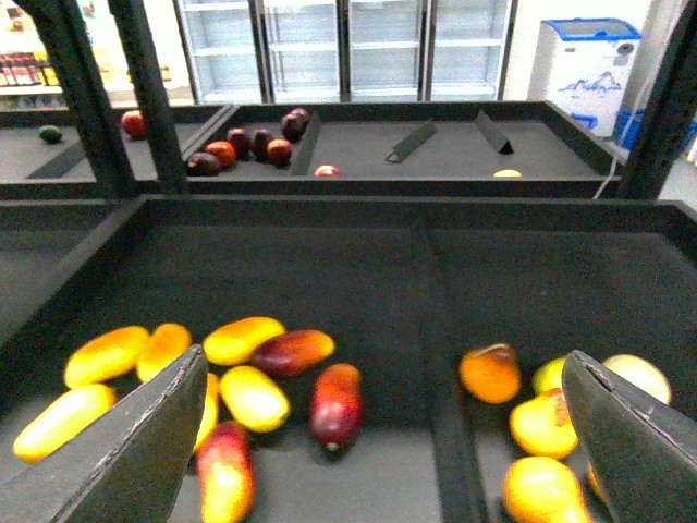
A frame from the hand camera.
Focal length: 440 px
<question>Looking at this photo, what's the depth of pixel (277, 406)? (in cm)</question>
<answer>51.4 cm</answer>
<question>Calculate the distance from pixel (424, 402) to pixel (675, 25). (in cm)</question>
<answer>80.5 cm</answer>
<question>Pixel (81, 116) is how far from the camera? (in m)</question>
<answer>0.871 m</answer>
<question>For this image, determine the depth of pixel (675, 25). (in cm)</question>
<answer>76.9 cm</answer>
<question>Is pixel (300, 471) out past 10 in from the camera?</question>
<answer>yes</answer>
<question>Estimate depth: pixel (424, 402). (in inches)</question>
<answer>21.9 in</answer>
